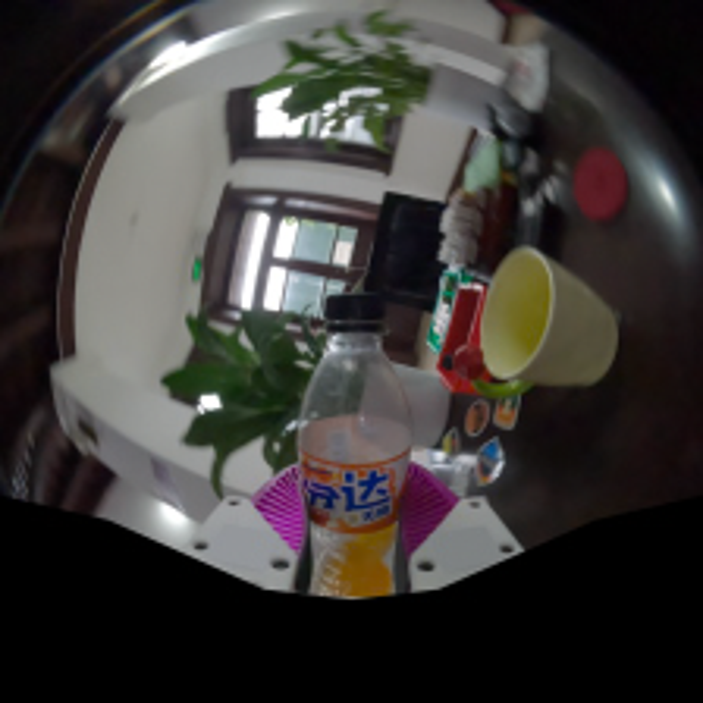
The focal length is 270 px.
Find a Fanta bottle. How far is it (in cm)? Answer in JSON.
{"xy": [356, 434], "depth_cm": 9.7}
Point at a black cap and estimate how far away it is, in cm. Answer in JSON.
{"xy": [346, 312], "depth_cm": 10.5}
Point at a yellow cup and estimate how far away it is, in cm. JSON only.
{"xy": [541, 293], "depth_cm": 17.9}
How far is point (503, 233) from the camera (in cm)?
34.9
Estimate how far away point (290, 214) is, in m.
3.44
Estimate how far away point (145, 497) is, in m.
2.35
